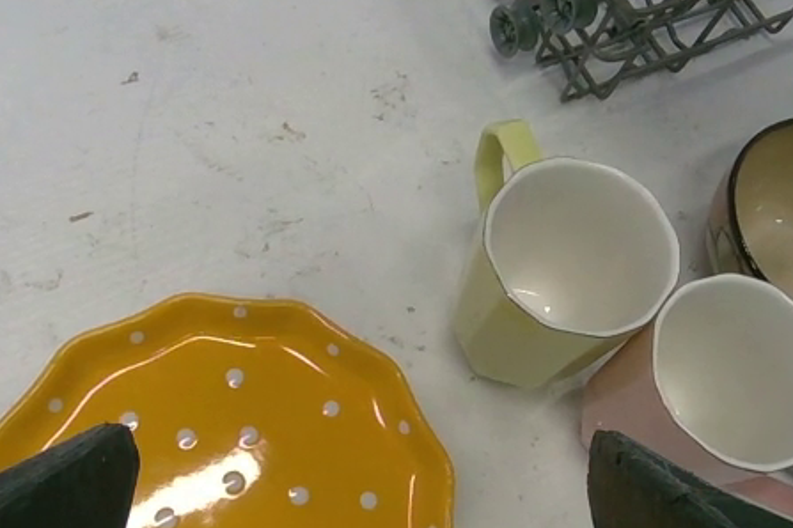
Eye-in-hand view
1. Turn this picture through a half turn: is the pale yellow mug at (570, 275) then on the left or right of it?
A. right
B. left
B
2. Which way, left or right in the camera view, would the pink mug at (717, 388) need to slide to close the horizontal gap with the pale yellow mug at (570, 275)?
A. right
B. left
B
